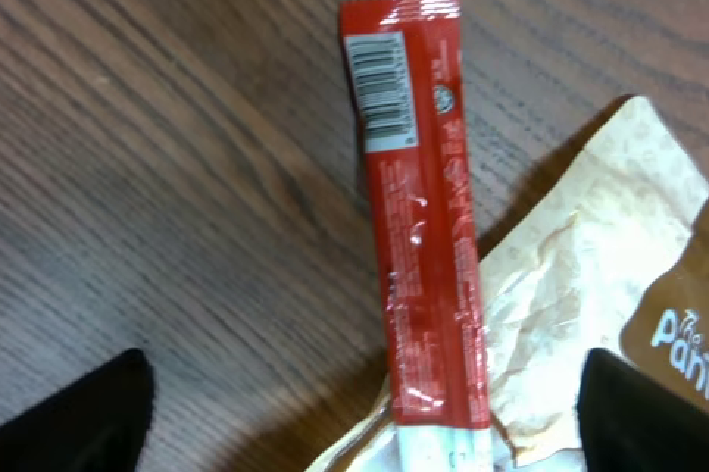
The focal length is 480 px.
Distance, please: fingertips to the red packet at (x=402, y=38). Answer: roughly 0.089 m
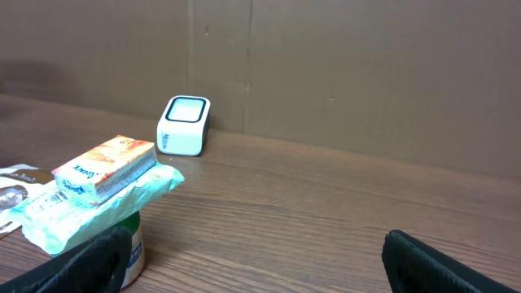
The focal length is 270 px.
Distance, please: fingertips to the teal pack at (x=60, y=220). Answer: roughly 0.192 m
